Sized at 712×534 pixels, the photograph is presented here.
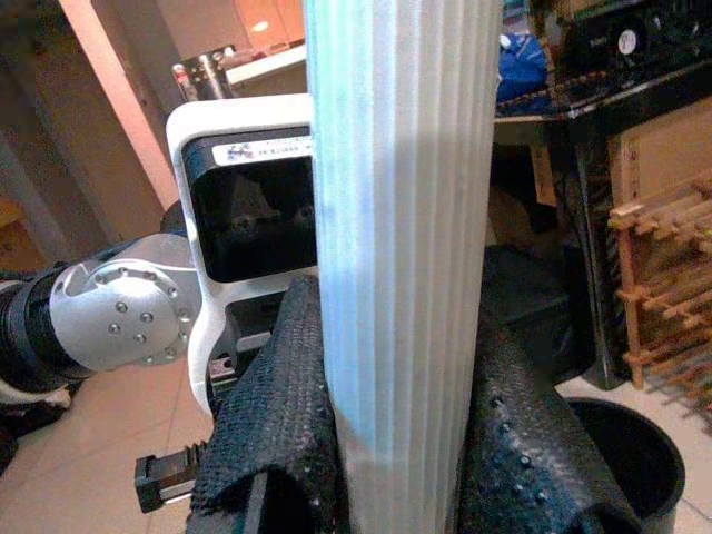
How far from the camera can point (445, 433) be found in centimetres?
6.3

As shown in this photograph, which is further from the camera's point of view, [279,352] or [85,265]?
[85,265]

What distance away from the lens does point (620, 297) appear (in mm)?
964

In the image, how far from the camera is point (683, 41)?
0.96 m

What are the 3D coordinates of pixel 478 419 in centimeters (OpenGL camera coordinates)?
(1.7, -2.2, -6.2)

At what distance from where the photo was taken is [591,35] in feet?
3.28

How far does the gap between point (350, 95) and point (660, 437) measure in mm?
834

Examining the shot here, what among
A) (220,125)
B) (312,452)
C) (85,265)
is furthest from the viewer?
(85,265)

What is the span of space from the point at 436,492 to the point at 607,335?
109.9 centimetres

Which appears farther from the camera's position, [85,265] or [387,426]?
[85,265]

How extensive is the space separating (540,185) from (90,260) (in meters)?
0.98

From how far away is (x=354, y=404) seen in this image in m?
0.06

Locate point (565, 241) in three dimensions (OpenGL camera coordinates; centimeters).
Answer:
(47.3, 4.3, -100.1)

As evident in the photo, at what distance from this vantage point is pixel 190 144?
117 millimetres

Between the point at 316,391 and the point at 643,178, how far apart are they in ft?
3.60

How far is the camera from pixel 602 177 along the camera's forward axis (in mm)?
909

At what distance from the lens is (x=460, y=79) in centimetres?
6.4

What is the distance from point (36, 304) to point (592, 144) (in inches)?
37.48

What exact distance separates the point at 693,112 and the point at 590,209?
30.7cm

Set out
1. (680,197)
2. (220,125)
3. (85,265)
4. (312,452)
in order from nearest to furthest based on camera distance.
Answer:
(312,452), (220,125), (85,265), (680,197)

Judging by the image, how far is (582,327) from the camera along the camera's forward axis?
1.05 meters

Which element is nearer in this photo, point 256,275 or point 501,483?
point 501,483

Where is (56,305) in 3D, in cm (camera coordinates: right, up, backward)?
(-15.3, -2.3, -22.6)
